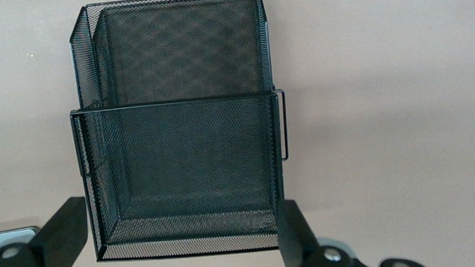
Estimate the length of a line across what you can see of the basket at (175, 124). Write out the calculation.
Physical span ≈ 25.3 cm
Opposite edges: (74, 136), (279, 116)
Apparent span = √((279 - 74)² + (136 - 116)²) = 206 px
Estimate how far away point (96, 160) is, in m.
0.44
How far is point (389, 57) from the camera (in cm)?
52.3
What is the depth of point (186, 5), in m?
0.52
